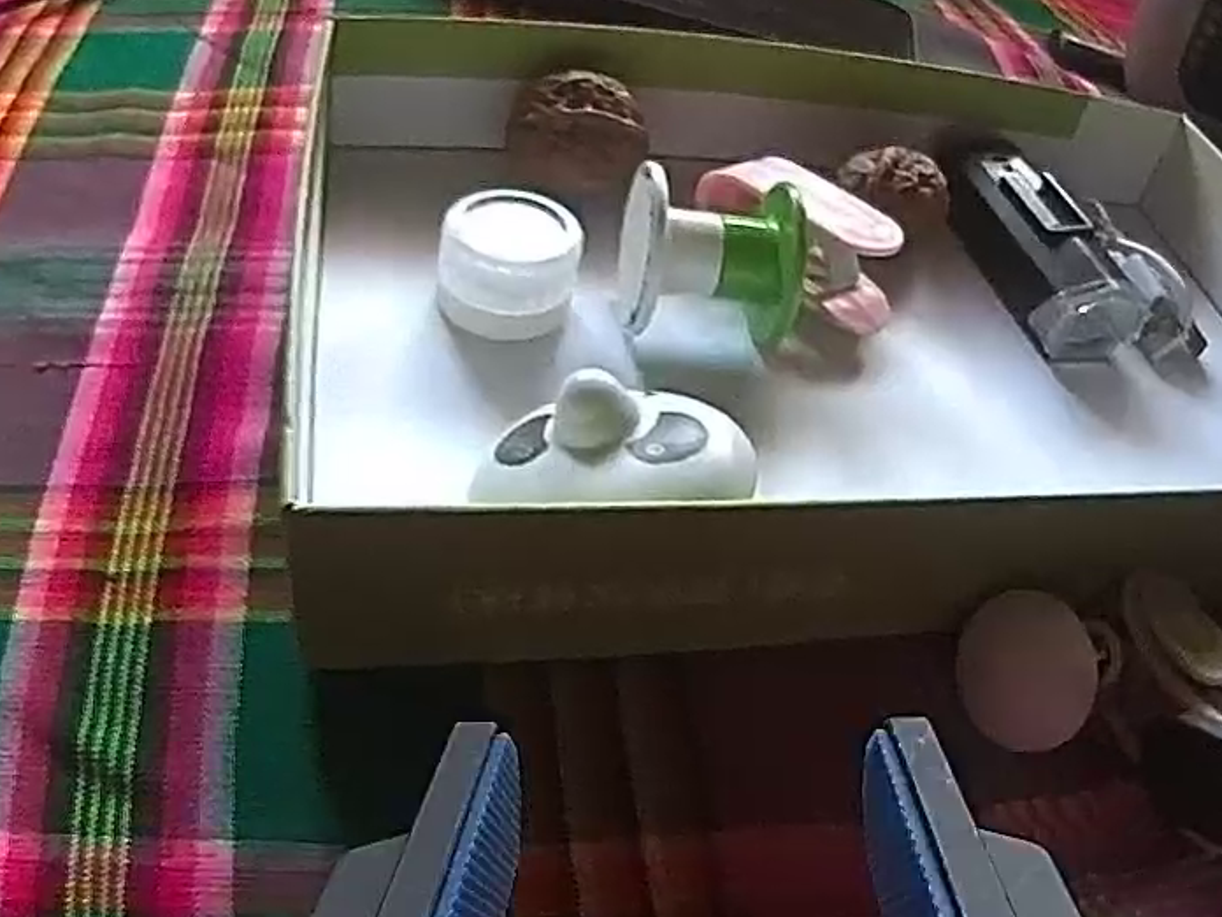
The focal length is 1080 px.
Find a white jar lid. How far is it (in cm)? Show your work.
Position in the image: (506, 266)
Opposite edges: (437, 254), (576, 275)
Span in pixels = sqrt((576 - 437)**2 + (275 - 254)**2) = 141 px
True span ~ 2.7 cm
Depth = focal length * true span / span in pixels = 1080 * 2.7 / 141 = 20.7 cm
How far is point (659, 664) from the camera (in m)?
0.167
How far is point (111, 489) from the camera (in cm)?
16.5
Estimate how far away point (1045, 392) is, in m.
0.233
